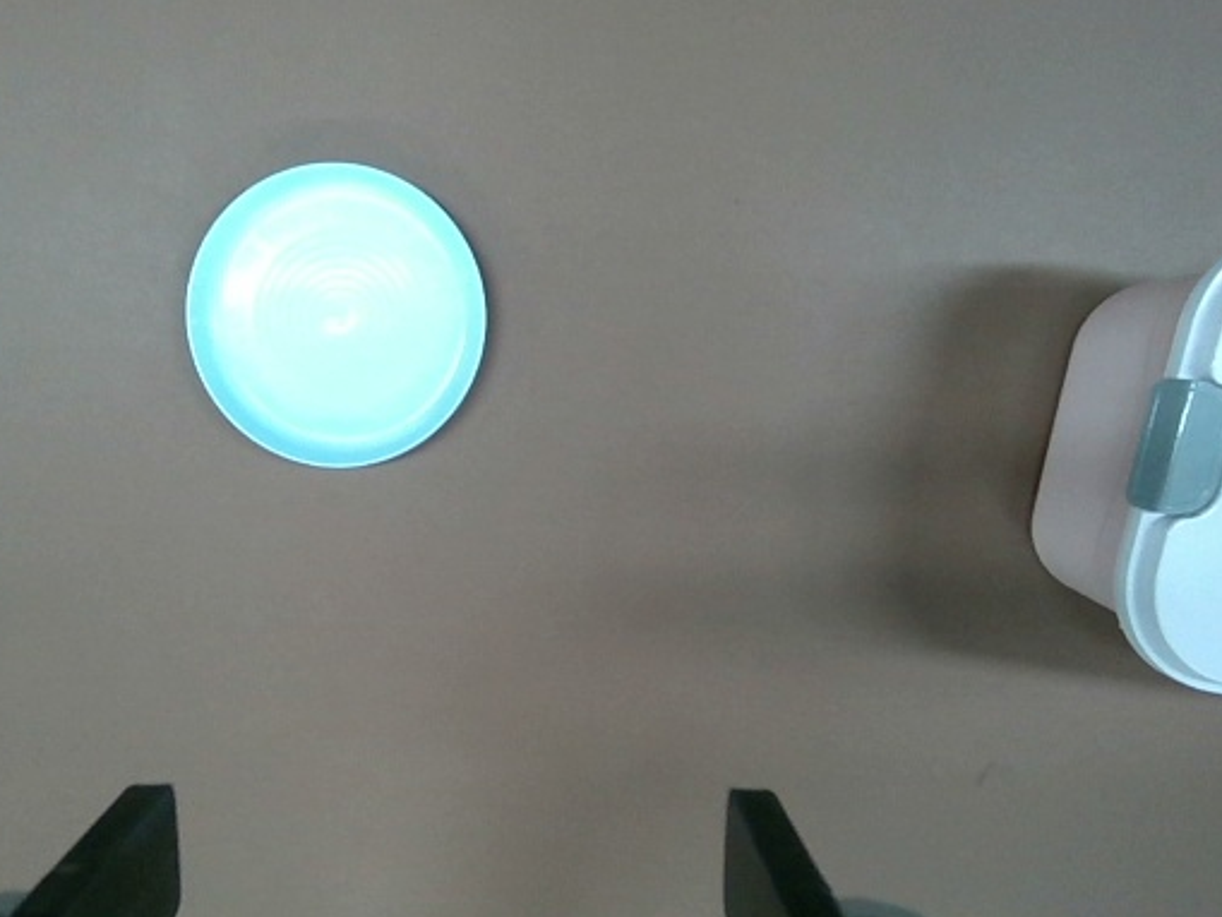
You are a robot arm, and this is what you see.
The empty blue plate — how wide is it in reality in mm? 188 millimeters.
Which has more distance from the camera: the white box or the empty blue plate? The empty blue plate.
